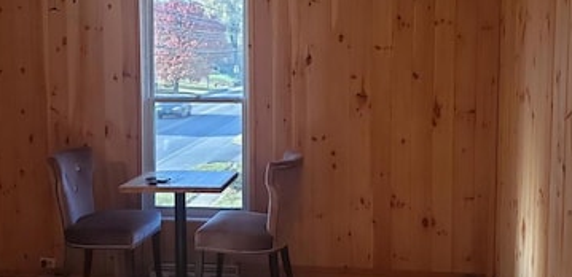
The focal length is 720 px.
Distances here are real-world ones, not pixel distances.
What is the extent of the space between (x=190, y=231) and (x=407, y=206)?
4.77 ft

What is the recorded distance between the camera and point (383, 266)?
15.7 ft

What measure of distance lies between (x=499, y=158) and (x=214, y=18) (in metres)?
2.04

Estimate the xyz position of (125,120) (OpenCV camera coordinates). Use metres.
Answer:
(-1.08, -0.12, 4.78)

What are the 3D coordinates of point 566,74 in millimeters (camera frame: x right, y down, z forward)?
(1112, -257, 2898)

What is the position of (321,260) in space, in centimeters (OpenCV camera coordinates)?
(23, 81, 482)

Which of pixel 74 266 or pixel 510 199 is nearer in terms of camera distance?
pixel 510 199

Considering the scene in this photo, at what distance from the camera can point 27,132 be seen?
4847 millimetres

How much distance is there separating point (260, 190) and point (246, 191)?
0.12 meters

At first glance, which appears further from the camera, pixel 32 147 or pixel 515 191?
pixel 32 147

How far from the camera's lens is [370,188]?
4722mm

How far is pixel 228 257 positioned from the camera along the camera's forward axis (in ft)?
15.9

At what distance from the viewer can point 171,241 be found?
4867 mm

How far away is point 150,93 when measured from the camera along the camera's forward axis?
4.84 metres

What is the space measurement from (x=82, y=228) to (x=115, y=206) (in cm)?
58

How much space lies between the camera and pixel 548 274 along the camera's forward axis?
317 cm

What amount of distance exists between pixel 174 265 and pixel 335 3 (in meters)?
2.04

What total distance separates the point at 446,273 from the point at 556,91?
6.60ft

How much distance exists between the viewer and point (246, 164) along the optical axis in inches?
190

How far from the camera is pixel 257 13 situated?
15.2 feet

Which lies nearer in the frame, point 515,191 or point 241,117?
point 515,191
